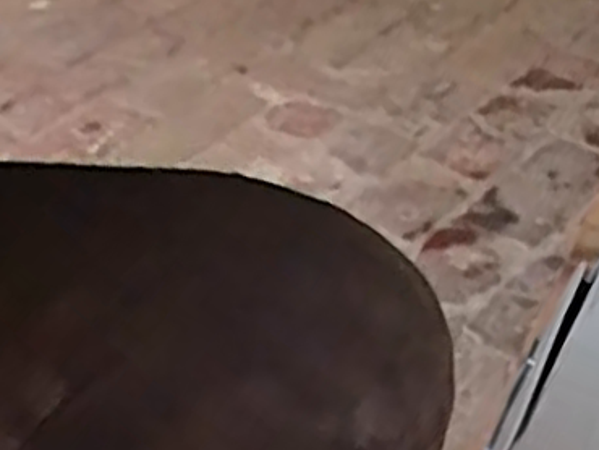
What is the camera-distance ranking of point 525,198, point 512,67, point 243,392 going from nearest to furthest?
point 243,392
point 525,198
point 512,67

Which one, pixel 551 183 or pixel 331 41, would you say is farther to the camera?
pixel 331 41

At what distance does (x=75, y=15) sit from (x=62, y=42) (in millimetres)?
121

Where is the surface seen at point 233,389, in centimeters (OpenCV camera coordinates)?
(-2.0, 4.9, 30.9)

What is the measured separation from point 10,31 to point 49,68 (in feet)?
0.64

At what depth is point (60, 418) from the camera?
1.044 feet

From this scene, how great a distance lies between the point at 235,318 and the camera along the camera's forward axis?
1.033ft

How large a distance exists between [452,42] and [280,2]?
295mm

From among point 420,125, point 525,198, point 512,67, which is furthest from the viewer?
point 512,67

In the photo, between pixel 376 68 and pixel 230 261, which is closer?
pixel 230 261

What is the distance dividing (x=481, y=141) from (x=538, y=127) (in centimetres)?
8.3

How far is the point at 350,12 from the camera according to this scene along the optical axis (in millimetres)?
1638

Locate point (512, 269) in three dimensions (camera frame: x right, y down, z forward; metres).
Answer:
(0.241, 0.050, 1.161)

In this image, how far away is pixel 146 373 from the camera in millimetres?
314

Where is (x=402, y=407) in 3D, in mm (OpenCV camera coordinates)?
(34, 60, 338)

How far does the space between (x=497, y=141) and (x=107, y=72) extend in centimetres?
59.0

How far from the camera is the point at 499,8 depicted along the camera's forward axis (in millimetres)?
1687

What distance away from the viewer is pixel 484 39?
164.8cm

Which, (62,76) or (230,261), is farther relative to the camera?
(62,76)

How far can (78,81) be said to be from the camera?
1.52m

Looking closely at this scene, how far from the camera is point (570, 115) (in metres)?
1.41

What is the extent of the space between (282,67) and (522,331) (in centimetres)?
65.6

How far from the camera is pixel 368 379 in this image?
1.060 feet
